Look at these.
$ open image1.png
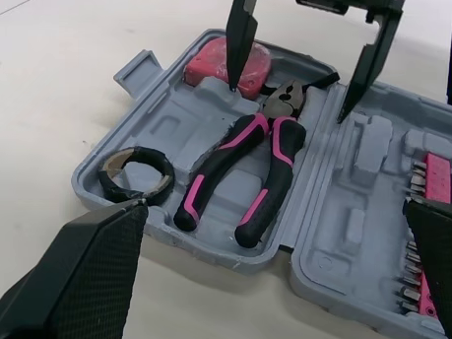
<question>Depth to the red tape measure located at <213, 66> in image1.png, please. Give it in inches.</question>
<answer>11.8 inches</answer>
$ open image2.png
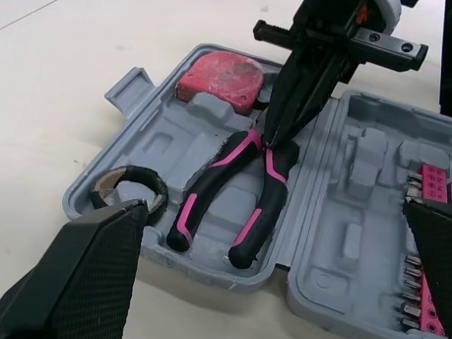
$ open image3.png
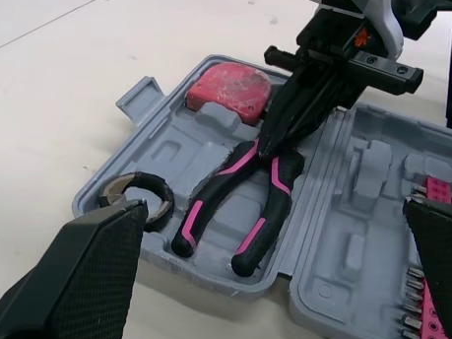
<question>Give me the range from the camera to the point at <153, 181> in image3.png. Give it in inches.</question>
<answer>9.4 inches</answer>
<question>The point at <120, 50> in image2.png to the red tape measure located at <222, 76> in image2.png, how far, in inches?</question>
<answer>4.3 inches</answer>
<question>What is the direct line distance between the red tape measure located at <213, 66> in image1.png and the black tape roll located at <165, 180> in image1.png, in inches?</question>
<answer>4.4 inches</answer>
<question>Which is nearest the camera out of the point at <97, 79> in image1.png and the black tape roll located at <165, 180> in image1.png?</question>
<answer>the black tape roll located at <165, 180> in image1.png</answer>
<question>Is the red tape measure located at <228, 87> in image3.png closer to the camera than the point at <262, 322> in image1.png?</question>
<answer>no</answer>
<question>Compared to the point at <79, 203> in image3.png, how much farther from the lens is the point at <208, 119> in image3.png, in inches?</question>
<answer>2.6 inches</answer>
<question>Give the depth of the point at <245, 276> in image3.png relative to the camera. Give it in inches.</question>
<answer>7.9 inches</answer>
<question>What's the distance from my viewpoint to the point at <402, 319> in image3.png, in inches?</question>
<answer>7.7 inches</answer>
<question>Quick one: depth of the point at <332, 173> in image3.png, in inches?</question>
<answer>10.1 inches</answer>
